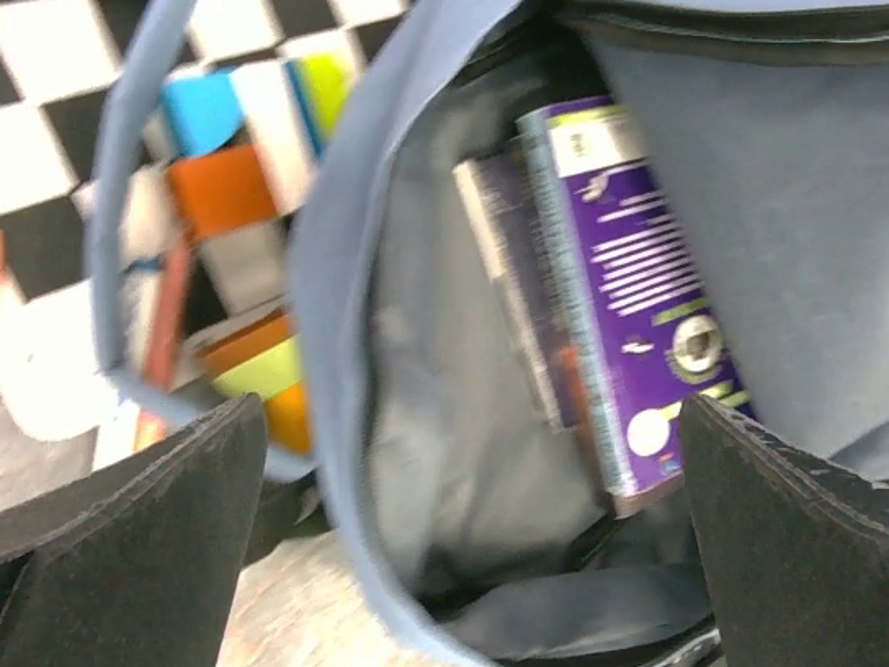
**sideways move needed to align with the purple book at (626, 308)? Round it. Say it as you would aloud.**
Right seven centimetres.

